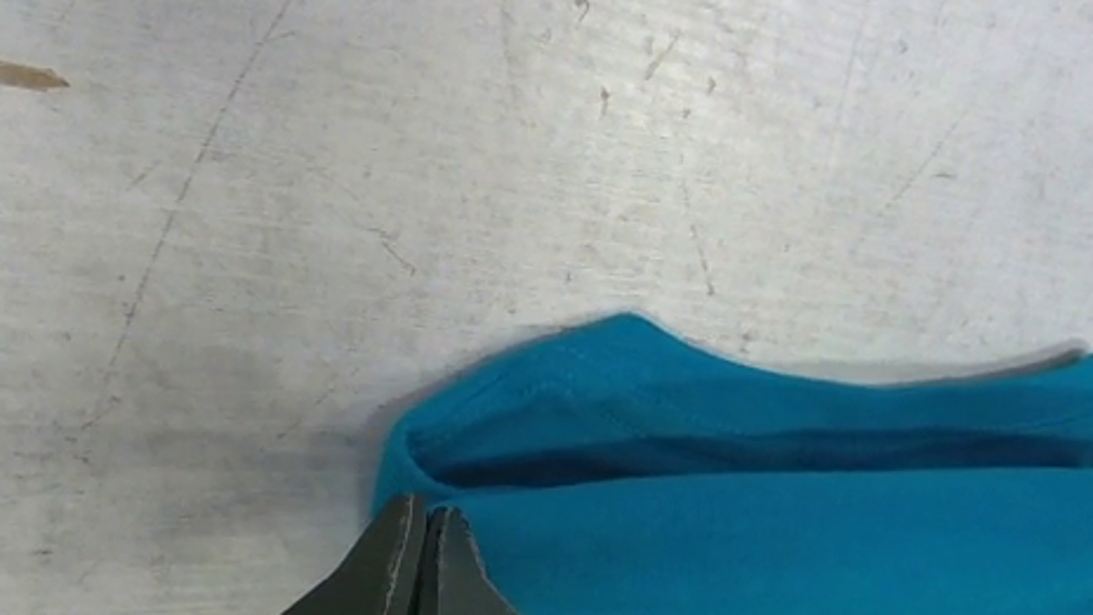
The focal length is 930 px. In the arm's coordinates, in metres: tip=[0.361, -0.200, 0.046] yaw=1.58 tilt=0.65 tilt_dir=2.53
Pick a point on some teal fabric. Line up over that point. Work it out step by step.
Teal fabric: pixel (726, 533)
Spot straight below the gripper: (368, 458)
Error right in the image ≈ 0.077 m
Error up in the image ≈ -0.027 m
Image right, in the arm's axes = (cos(yaw), sin(yaw)) = (cos(1.58), sin(1.58)) = (-0.009, 1.000)
Image up, in the arm's axes = (-sin(yaw), cos(yaw)) = (-1.000, -0.009)
Move = error right · image right + error up · image up = 0.077 · (-0.009, 1.000) + (-0.027) · (-1.000, -0.009) = (0.026, 0.077) m
Target = tip + move = (0.361, -0.200) + (0.026, 0.077) = (0.387, -0.123) m
Distance to move = √(0.026² + 0.077²) = 0.081 m
Already lined up (within 0.02 m)? 0.081 ≥ 0.02, so no
